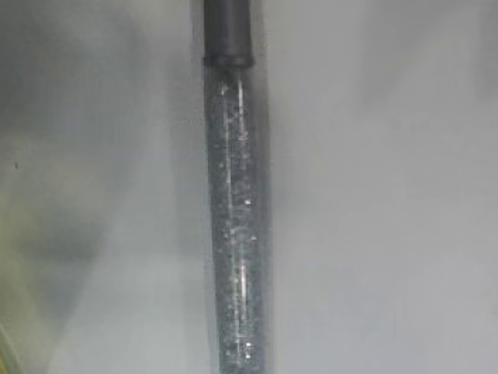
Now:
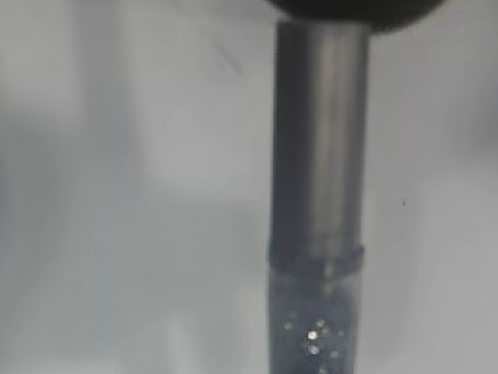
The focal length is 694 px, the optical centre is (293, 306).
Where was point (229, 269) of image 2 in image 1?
out of view
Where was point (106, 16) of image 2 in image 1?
out of view
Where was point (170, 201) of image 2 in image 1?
out of view
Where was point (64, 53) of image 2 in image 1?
out of view
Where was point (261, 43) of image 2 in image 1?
out of view
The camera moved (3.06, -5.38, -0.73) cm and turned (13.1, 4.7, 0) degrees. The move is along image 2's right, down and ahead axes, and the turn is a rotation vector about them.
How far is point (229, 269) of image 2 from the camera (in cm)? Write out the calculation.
Same point in image 1: out of view, so can't triangulate
Depth by eye ≈ 20.5 cm
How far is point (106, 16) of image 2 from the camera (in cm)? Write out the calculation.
Same point in image 1: out of view, so can't triangulate
Depth by eye ≈ 19.5 cm
